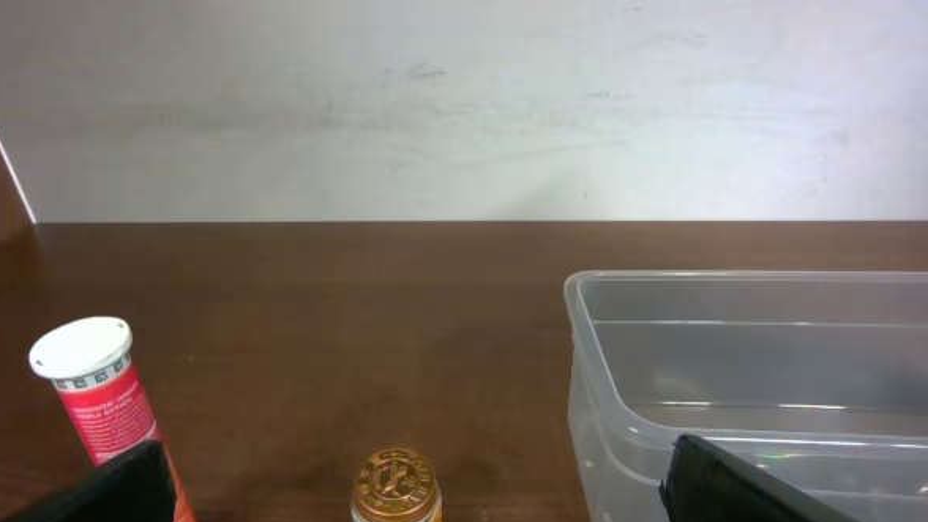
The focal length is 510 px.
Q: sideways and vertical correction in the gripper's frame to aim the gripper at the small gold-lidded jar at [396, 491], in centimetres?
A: Left 1.3 centimetres, down 11.8 centimetres
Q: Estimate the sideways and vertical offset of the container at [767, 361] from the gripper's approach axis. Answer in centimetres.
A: Right 21.3 centimetres, down 10.9 centimetres
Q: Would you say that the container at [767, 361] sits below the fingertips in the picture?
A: No
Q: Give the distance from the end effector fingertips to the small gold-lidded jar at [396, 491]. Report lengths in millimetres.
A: 156 millimetres
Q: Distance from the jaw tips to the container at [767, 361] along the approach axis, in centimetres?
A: 19.1 centimetres
